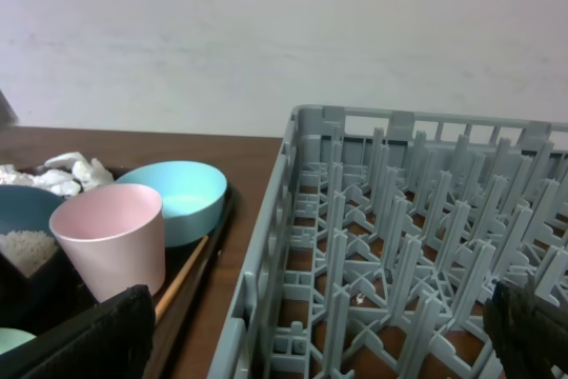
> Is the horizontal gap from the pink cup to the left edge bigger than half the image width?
No.
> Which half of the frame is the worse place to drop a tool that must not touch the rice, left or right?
Left.
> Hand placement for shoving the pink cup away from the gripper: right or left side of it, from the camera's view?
Right.
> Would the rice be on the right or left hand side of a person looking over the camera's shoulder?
Left.
